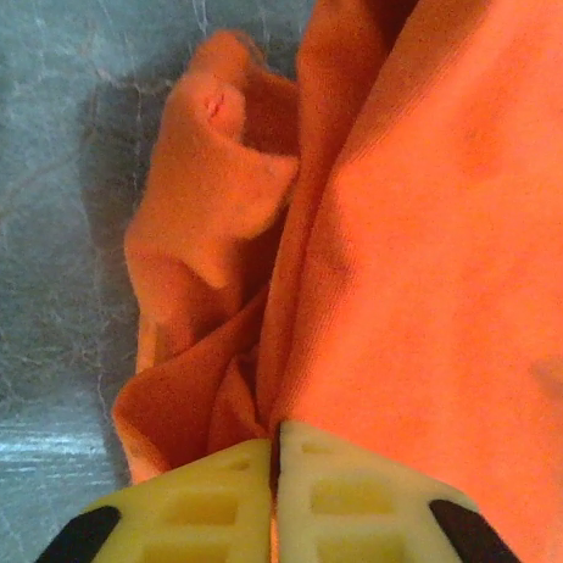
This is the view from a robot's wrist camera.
the shirt located at column 457, row 284 horizontal offset from tool tip - Right by 5.8 cm.
required vertical gripper shift to the shirt located at column 457, row 284, wrist frame - Up by 0.2 cm.
fingertip approach distance the shirt located at column 457, row 284 - 6.6 cm.
